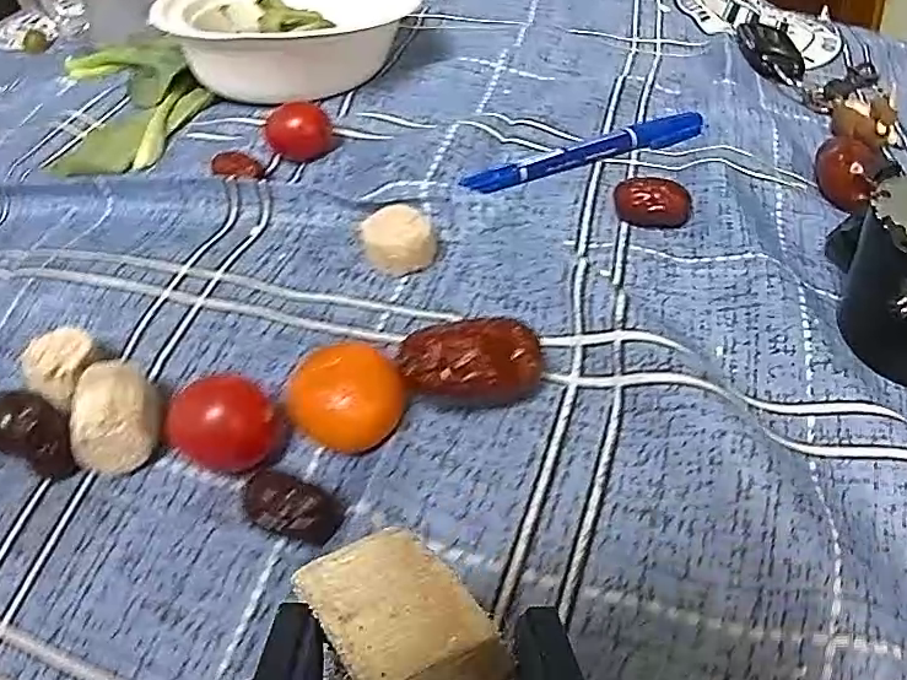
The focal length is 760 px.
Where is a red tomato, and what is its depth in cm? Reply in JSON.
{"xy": [220, 421], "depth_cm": 20.9}
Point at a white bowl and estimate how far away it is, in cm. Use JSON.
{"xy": [247, 66], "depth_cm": 34.7}
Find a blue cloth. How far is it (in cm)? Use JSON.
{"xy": [853, 588], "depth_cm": 17.3}
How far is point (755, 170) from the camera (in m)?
0.306
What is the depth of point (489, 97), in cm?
36.5
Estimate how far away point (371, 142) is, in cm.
34.3
